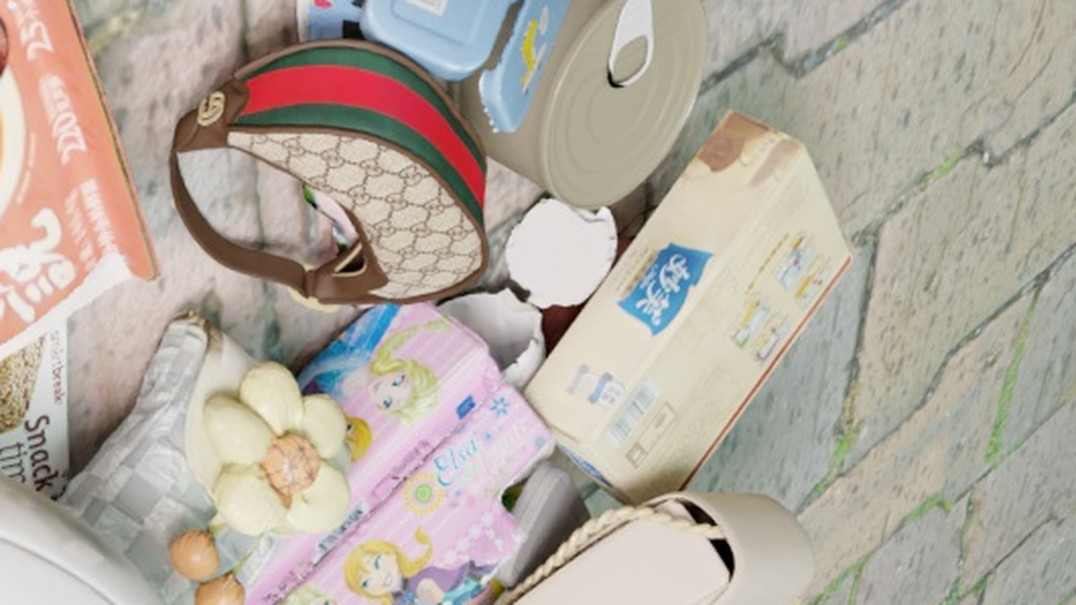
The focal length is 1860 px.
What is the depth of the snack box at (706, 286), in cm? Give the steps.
Edges: (807, 149), (576, 464)
Actual size ~ 22.7 cm
Apparent size = sqrt((807 - 576)**2 + (464 - 149)**2) = 391 px
Distance from the camera = focal length * actual size / apparent size = 1860 * 22.7 / 391 = 108.0 cm
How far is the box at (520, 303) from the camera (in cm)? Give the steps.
Edges: (612, 213), (487, 350)
Actual size ~ 10.8 cm
Apparent size = sqrt((612 - 487)**2 + (350 - 213)**2) = 185 px
Distance from the camera = focal length * actual size / apparent size = 1860 * 10.8 / 185 = 108.6 cm
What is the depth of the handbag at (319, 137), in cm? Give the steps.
Edges: (168, 171), (486, 171)
Actual size ~ 15.0 cm
Apparent size = 486 - 168 = 318 px
Distance from the camera = focal length * actual size / apparent size = 1860 * 15.0 / 318 = 87.7 cm
